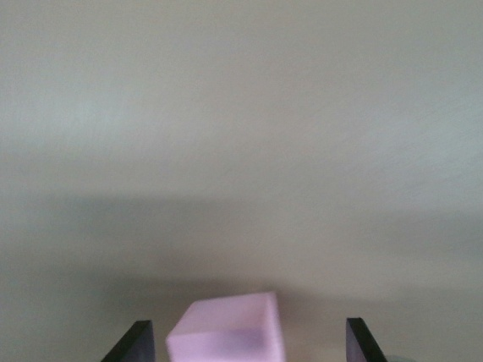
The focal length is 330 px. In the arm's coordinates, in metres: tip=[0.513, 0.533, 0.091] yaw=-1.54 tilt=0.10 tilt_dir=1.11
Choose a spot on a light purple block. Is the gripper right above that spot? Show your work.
Light purple block: pixel (226, 352)
Spot straight below the gripper: (254, 312)
Error right in the picture ≈ -0.014 m
Error up in the picture ≈ -0.017 m
Picture right, in the arm's axes = (cos(yaw), sin(yaw)) = (cos(-1.54), sin(-1.54)) = (0.031, -1.000)
Picture up, in the arm's axes = (-sin(yaw), cos(yaw)) = (1.000, 0.031)
Move = error right × picture right + error up × picture up = -0.014 × (0.031, -1.000) + (-0.017) × (1.000, 0.031) = (-0.017, 0.013) m
Goal = tip + move = (0.513, 0.533) + (-0.017, 0.013) = (0.496, 0.546) m
Length of the move = √((-0.017)² + 0.013²) = 0.021 m
Lined up (within 0.02 m)? 0.021 ≥ 0.02, so no
